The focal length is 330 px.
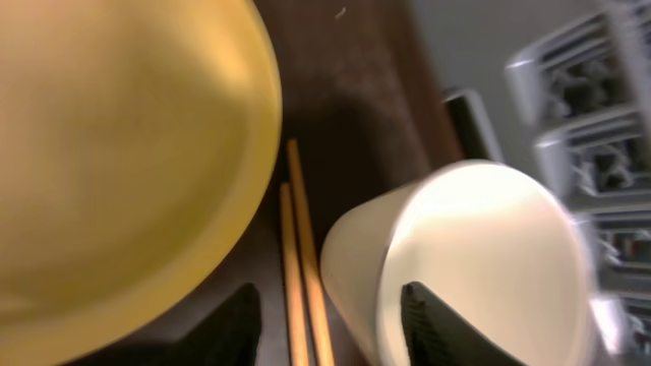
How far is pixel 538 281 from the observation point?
0.114 metres

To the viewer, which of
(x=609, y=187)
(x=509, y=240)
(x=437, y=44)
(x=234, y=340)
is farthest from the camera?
(x=437, y=44)

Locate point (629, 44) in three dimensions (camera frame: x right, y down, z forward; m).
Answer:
(0.113, -0.052, 0.122)

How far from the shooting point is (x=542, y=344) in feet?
0.346

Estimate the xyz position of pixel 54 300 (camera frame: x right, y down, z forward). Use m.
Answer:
(-0.097, 0.041, 0.116)

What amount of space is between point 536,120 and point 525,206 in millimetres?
66

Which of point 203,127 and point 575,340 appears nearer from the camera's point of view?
point 575,340

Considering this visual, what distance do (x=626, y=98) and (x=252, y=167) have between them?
15.0cm

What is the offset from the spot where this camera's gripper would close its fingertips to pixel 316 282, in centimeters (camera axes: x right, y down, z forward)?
(-0.4, 1.3, 6.1)

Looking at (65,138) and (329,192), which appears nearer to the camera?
(65,138)

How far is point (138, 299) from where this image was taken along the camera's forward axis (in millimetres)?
119

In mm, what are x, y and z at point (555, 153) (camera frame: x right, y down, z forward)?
(107, -14, 153)

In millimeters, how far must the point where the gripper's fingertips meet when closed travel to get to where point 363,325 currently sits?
13

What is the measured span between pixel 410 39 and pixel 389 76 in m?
0.027

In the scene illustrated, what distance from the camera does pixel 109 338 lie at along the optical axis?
10.9 centimetres

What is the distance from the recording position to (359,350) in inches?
6.43

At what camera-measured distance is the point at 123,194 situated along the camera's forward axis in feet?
0.437

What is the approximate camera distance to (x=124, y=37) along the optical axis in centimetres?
13.8

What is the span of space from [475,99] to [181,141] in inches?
5.89

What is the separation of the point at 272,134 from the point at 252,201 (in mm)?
30

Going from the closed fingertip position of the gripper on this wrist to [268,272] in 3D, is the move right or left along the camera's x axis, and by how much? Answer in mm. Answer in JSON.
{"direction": "left", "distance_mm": 27}

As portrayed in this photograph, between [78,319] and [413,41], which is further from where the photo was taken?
[413,41]

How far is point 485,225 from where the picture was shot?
5.03 inches

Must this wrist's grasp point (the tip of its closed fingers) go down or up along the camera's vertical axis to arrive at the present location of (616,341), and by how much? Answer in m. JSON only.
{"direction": "down", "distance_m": 0.041}

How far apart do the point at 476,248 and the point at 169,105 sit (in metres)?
0.145

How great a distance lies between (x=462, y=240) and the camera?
0.139 m

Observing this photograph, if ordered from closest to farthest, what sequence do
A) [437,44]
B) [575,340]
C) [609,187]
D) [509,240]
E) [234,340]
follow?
[234,340] < [575,340] < [509,240] < [609,187] < [437,44]
